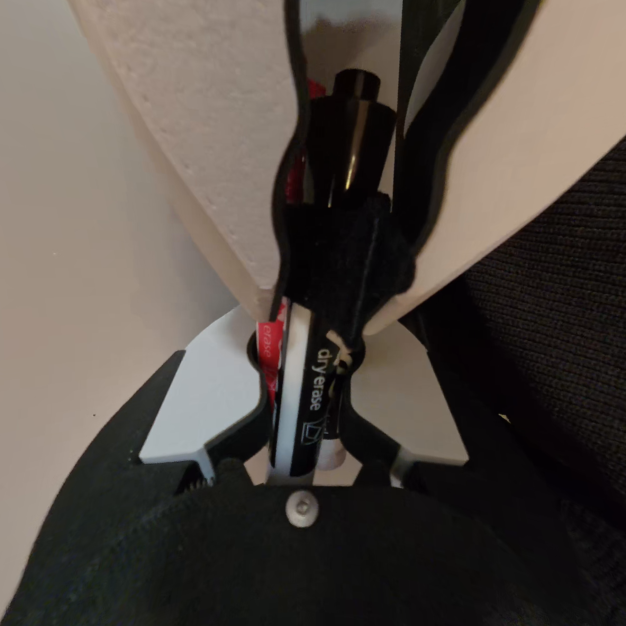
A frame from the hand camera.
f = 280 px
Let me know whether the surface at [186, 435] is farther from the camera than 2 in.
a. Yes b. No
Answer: a
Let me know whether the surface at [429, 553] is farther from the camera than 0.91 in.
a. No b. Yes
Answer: b
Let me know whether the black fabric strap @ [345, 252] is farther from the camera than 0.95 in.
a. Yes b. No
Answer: a
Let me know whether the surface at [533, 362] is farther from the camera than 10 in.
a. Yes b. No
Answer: b
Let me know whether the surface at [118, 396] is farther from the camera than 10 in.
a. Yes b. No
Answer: b
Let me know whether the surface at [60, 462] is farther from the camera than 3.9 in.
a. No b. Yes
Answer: b
